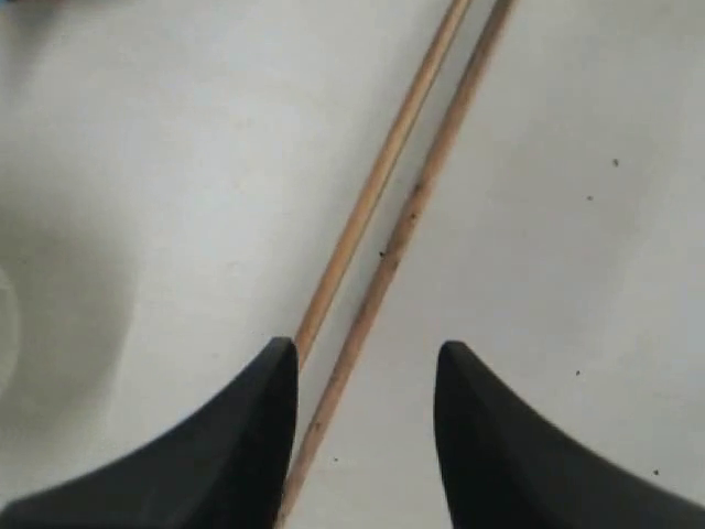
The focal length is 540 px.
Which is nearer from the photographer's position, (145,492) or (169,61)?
(145,492)

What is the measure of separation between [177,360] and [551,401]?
0.139m

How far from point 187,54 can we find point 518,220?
129mm

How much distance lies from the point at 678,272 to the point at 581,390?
0.176ft

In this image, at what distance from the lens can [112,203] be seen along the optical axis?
0.195m

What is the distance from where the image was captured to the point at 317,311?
19.9 centimetres

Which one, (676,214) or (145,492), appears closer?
(145,492)

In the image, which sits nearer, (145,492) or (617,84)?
(145,492)

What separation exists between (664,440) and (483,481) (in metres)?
0.158

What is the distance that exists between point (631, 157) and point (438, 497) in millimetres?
143

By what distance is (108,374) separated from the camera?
0.672ft

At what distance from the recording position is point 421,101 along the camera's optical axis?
0.615 ft

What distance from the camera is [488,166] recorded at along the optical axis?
190mm

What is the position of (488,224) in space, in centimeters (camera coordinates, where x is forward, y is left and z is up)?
(19.3, -4.9, 0.7)

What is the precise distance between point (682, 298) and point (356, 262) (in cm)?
11.6

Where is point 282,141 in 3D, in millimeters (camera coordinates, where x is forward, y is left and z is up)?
(191, 24, 36)

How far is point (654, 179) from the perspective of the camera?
0.188m

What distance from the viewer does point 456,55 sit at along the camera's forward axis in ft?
0.608

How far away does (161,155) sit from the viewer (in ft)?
0.631

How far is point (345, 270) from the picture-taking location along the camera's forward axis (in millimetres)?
196

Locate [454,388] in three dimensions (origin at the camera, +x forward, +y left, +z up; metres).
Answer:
(0.099, -0.019, -0.026)
